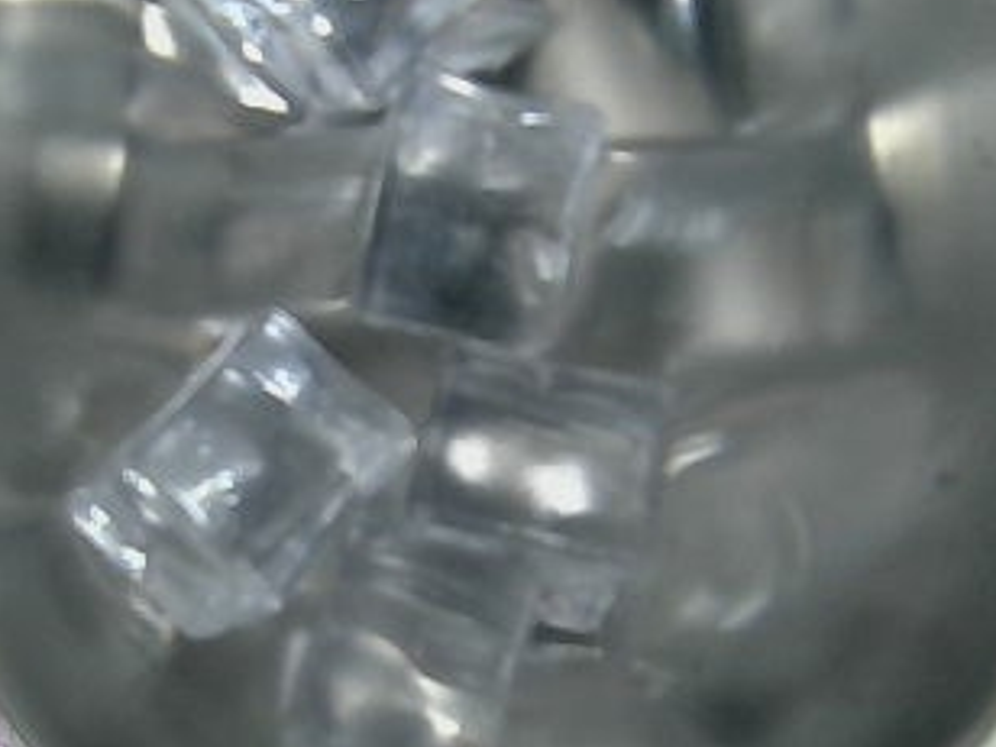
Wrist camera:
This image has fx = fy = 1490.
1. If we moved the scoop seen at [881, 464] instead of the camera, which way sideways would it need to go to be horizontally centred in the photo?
left
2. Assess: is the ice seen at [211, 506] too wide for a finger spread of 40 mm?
no
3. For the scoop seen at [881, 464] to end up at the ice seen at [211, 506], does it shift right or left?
left
